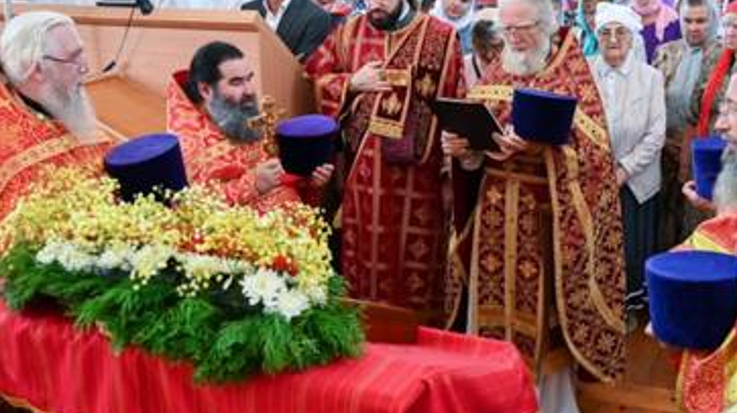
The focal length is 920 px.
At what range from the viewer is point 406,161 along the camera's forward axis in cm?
386

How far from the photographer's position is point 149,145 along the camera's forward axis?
2.41 m

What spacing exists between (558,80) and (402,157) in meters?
0.74

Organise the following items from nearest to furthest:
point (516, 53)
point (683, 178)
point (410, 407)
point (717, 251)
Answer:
point (410, 407), point (717, 251), point (516, 53), point (683, 178)

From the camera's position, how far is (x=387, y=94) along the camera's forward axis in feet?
12.6

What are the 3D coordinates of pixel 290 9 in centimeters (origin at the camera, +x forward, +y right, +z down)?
(469, -40, -101)

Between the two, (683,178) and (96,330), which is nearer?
(96,330)

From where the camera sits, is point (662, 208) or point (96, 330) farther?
point (662, 208)

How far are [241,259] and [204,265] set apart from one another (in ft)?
0.26

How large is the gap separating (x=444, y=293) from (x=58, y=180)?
2.13 metres

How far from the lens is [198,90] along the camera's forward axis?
3177mm

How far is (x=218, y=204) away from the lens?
201cm

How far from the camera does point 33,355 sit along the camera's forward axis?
6.46ft

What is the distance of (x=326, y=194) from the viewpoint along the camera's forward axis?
164 inches

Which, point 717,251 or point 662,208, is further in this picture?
point 662,208

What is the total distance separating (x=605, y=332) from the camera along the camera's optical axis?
3.71 meters

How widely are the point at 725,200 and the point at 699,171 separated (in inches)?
19.5

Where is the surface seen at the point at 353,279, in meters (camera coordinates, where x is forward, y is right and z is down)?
(4.13, -0.06, 0.32)

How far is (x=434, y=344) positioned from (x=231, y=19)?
208 cm

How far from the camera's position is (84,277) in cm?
193

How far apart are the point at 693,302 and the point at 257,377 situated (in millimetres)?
979

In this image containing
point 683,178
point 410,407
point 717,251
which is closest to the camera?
point 410,407

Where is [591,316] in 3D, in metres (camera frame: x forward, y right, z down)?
(3.69, 0.91, 0.45)
